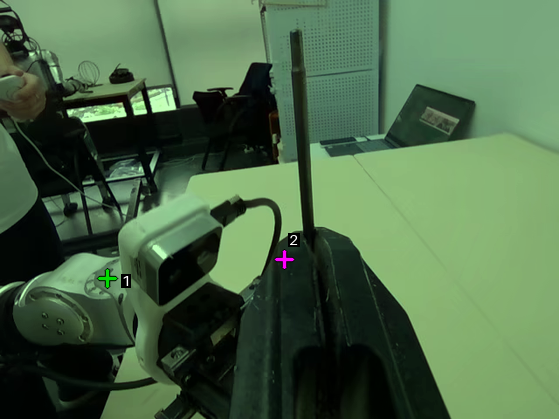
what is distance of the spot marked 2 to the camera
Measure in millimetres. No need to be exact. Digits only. 76
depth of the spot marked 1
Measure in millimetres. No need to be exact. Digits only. 253
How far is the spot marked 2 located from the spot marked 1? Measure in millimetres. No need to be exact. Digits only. 221
